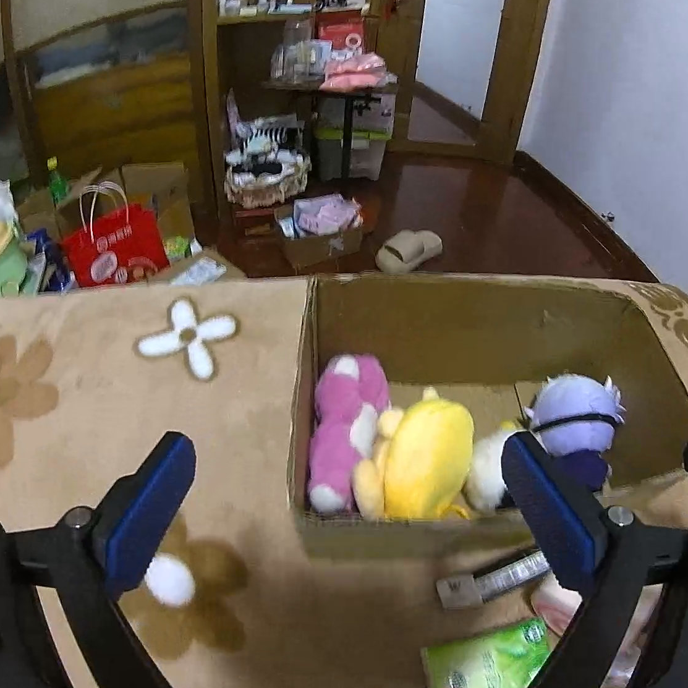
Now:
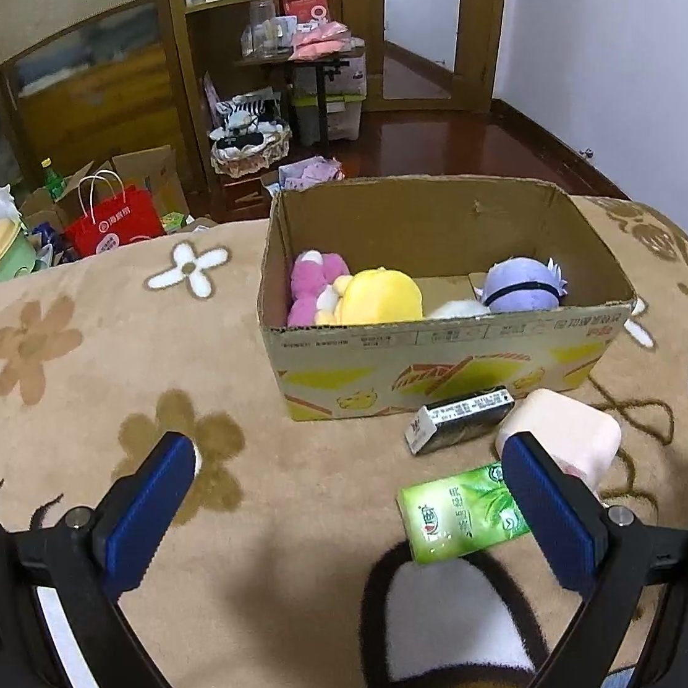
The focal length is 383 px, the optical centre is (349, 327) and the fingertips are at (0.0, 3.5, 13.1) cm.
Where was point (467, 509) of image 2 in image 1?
[498, 673]
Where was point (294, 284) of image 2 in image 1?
[322, 400]
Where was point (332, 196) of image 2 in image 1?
[376, 290]
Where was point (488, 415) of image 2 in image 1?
[533, 579]
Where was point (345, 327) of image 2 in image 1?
[395, 518]
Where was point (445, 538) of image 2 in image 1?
out of view
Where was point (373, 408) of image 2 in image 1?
[402, 554]
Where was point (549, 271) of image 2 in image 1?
[608, 395]
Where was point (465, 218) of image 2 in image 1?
[526, 327]
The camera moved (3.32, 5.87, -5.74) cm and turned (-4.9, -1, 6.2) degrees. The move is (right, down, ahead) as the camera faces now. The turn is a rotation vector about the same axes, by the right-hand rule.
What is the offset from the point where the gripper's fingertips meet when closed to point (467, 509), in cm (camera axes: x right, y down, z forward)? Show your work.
In image 1: (498, 673)
Lens distortion: too large to triangulate
Estimated depth ≈ 20.4 cm
Right of the camera ≈ 7.1 cm
Down from the camera ≈ 11.0 cm
Offset = (right, down, depth) - fingertips = (7.1, 11.0, 20.4) - (0.0, 3.5, 13.1) = (7.1, 7.5, 7.3) cm
Between the fingers? no
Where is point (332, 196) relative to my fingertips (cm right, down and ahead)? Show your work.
In image 1: (376, 290)
Lens distortion: too large to triangulate
Estimated depth ≈ 28.6 cm
Right of the camera ≈ -1.3 cm
Down from the camera ≈ -10.3 cm
Offset = (right, down, depth) - fingertips = (-1.3, -10.3, 28.6) - (0.0, 3.5, 13.1) = (-1.3, -13.8, 15.5) cm
Between the fingers? no
